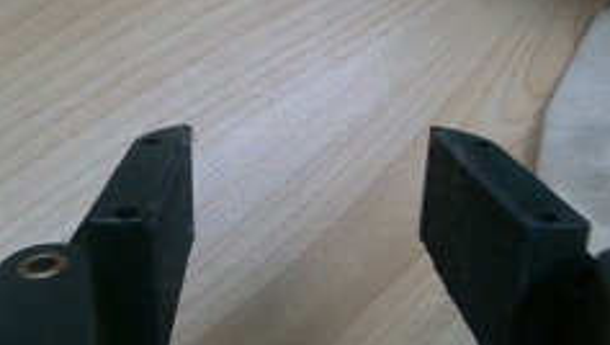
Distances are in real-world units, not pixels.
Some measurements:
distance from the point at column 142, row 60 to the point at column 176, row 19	19 mm
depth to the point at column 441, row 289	144 mm
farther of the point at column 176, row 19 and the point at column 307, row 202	the point at column 176, row 19
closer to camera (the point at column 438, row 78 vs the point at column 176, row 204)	the point at column 176, row 204
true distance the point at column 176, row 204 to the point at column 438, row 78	114 mm
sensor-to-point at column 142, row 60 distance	164 mm
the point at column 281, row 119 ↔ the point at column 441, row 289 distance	62 mm
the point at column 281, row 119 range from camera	161 mm
